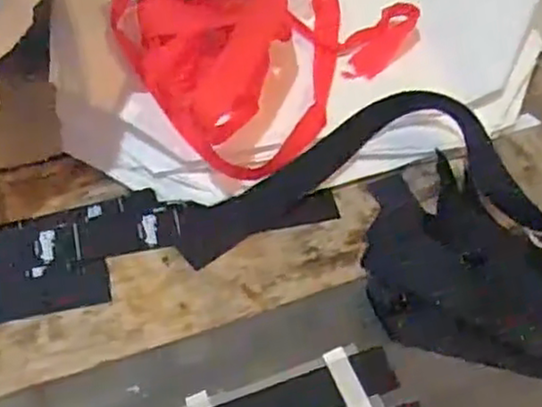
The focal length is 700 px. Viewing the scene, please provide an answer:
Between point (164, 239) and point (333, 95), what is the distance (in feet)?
0.51

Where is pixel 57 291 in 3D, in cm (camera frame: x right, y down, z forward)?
(-12.6, 5.2, 40.9)

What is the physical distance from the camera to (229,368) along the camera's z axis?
1.272 feet

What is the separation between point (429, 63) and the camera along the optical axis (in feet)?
1.64

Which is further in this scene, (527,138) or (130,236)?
(527,138)

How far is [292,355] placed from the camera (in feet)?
1.29

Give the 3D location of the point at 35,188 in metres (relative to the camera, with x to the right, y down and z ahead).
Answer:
(-0.151, -0.010, 0.445)

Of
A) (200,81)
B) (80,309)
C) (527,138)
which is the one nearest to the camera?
(80,309)

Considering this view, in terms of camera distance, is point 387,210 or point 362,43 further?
point 362,43

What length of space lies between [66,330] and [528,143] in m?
0.33

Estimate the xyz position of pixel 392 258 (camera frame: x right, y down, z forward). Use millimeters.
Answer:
(75, 34, 437)

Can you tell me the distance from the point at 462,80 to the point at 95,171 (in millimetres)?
257

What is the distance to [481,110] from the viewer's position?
490 mm

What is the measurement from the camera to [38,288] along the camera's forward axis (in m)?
0.41

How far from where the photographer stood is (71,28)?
1.580 feet

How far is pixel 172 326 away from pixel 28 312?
84mm

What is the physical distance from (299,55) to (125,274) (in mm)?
206

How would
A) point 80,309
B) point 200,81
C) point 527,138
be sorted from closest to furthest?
point 80,309, point 200,81, point 527,138

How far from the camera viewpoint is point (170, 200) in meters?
0.45

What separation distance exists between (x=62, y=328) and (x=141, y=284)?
0.05m

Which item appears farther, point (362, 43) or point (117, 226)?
point (362, 43)

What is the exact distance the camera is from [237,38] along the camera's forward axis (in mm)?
458

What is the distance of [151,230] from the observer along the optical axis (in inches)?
17.21
